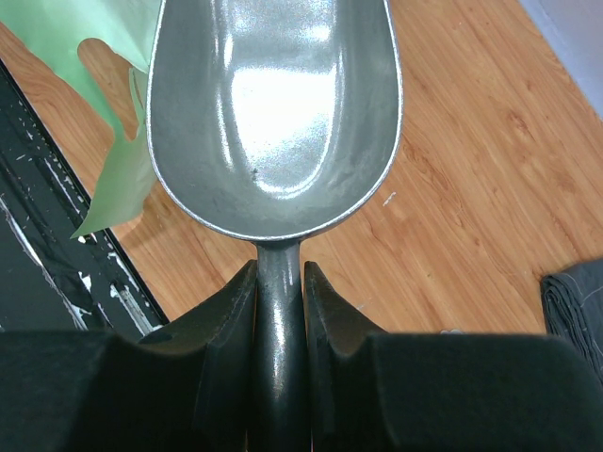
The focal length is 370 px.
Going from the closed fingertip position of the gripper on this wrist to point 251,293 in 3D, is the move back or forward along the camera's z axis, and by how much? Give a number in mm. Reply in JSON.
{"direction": "back", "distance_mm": 41}

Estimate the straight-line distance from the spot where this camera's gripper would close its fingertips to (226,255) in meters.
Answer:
0.263

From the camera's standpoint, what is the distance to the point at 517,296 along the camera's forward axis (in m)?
0.484

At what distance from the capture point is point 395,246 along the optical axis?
1.489 feet

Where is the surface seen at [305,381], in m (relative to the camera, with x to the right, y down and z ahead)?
(0.002, 0.044, 0.100)

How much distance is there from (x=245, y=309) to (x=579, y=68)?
2.415ft

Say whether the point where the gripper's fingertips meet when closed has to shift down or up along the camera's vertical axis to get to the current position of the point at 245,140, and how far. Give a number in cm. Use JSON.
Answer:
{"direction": "up", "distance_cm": 5.2}

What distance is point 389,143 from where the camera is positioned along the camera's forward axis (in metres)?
0.118

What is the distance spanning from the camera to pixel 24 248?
1.156 feet

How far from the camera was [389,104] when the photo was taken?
0.123m

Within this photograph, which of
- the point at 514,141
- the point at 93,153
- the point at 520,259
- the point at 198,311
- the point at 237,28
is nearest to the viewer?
the point at 198,311

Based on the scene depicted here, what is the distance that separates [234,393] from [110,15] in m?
0.260

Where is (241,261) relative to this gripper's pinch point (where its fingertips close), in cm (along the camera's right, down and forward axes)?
(-5.6, 2.2, 25.5)

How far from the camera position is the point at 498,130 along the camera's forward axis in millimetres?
531

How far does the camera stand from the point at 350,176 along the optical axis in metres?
0.131

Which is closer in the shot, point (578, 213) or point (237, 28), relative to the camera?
point (237, 28)

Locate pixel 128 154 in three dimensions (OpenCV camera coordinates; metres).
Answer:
(-0.134, -0.054, 0.288)

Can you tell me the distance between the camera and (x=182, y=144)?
0.415 ft

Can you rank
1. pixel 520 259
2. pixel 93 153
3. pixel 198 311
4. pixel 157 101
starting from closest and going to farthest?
pixel 198 311
pixel 157 101
pixel 93 153
pixel 520 259

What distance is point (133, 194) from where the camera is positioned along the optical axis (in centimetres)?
34.1

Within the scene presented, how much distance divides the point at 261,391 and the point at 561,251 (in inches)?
22.33

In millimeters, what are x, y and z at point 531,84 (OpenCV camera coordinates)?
(364, -218, 566)

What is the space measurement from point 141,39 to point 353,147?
0.663ft

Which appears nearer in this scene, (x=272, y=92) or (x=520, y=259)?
(x=272, y=92)

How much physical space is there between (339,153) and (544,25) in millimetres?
668

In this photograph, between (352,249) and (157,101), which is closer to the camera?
(157,101)

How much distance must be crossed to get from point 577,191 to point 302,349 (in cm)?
61.3
